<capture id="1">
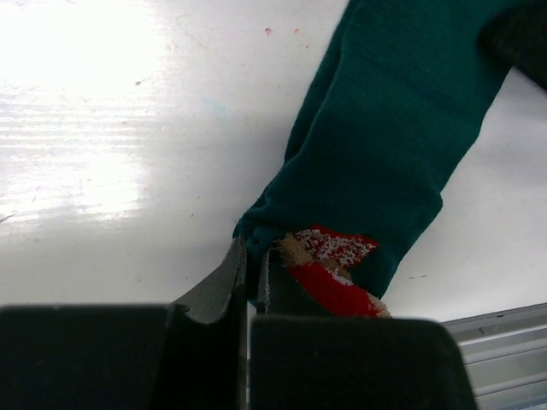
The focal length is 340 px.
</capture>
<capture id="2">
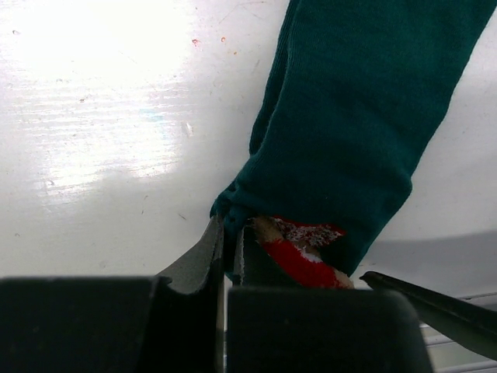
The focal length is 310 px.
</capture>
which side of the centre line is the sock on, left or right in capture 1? right
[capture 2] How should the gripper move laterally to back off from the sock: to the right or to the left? left
